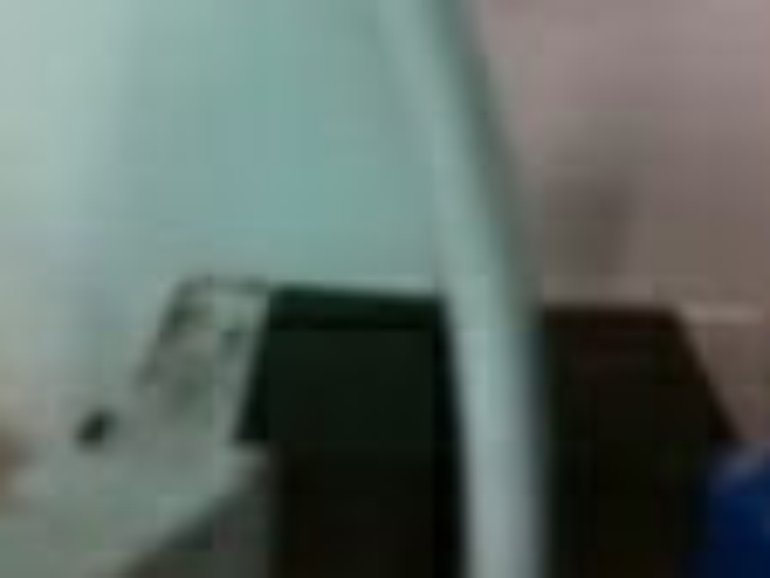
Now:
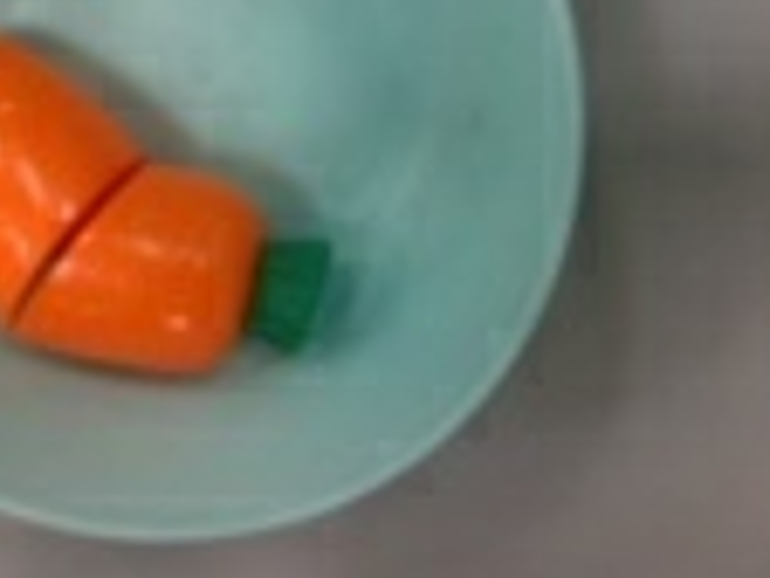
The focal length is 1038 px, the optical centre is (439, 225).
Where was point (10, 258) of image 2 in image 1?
out of view
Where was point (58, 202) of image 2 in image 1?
out of view
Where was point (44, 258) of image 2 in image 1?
out of view
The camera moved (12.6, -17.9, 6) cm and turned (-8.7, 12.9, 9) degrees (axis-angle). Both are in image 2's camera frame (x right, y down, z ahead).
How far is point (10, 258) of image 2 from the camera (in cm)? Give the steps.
In image 1: out of view, so can't triangulate
Depth ≈ 16.8 cm
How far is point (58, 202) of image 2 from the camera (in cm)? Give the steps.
In image 1: out of view, so can't triangulate
Depth ≈ 16.7 cm
